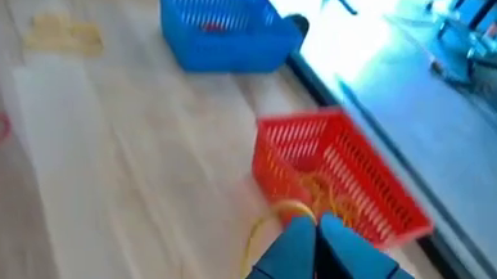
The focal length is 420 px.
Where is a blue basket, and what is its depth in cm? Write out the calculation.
Pixel: (207, 18)
Edges: (162, 23), (296, 27)
Span in pixels = √((296 - 162)² + (27 - 23)²) = 134 px
Physical span ≈ 16.0 cm
Depth = focal length · physical span / span in pixels = 420 · 16.0 / 134 = 50.1 cm
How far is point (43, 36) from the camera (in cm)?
42.2
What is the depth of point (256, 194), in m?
0.390
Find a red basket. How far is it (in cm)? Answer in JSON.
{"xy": [312, 143], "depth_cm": 44.1}
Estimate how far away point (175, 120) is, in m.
0.414
